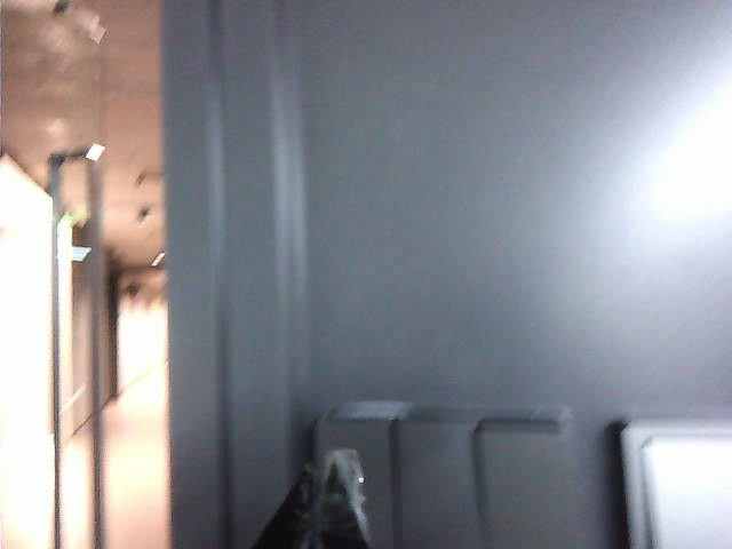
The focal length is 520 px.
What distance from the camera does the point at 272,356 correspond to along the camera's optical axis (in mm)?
199

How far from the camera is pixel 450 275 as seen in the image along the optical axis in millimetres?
198

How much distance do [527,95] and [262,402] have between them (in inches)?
6.12

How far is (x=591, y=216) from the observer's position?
19.1 cm

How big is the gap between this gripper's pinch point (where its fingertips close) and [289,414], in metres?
0.10

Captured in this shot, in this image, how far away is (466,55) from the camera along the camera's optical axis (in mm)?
204

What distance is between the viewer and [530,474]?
0.17m

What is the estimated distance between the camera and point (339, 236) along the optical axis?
0.683 feet

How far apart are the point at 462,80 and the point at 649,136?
0.07 metres

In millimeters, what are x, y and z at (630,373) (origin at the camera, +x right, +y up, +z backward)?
(90, -35, -182)

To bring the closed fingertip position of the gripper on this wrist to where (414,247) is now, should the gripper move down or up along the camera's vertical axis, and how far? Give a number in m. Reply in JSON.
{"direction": "up", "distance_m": 0.047}

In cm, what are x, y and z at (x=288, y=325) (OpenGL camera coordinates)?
(-3.2, -2.0, -20.1)

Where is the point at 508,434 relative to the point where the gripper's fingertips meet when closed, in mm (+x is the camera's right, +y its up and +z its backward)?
(53, -15, -73)

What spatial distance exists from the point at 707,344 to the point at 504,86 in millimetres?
118

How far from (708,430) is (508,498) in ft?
0.23

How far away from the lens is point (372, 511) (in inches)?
7.06

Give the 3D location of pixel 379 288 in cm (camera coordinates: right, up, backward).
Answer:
(0.3, -0.6, -20.2)

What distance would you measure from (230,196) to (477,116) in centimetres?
10.3

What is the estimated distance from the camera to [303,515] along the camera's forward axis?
79 millimetres

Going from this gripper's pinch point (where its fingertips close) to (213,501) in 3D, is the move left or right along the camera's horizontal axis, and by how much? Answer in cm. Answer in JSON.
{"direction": "left", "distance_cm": 5.2}

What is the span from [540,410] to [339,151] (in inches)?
4.93

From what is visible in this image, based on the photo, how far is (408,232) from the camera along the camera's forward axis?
204mm
